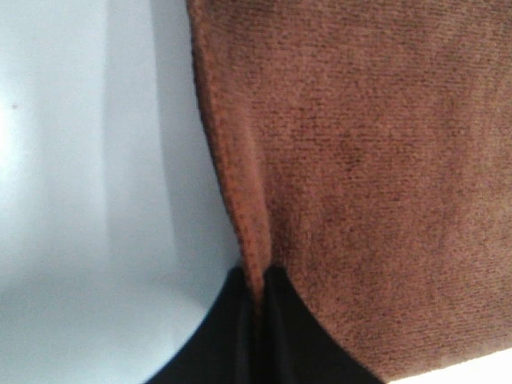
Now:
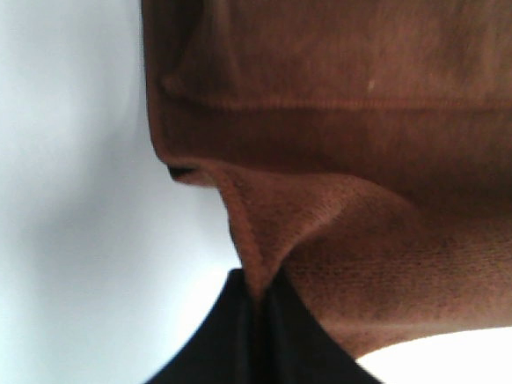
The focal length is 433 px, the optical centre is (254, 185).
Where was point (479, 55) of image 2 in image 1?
out of view
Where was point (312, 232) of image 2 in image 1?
moved
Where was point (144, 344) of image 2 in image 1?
out of view
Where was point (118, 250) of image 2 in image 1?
out of view
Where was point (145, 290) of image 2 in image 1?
out of view
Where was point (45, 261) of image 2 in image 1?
out of view
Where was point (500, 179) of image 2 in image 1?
out of view
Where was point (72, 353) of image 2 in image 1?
out of view
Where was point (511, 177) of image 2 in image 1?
out of view
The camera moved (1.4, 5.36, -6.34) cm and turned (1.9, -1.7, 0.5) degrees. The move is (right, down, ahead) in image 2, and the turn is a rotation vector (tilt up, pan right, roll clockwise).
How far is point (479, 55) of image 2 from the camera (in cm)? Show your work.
Same point in image 1: out of view, so can't triangulate
Depth ≈ 20.4 cm
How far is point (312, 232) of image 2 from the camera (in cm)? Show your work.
Same point in image 1: it moved, so can't triangulate
Depth ≈ 12.8 cm
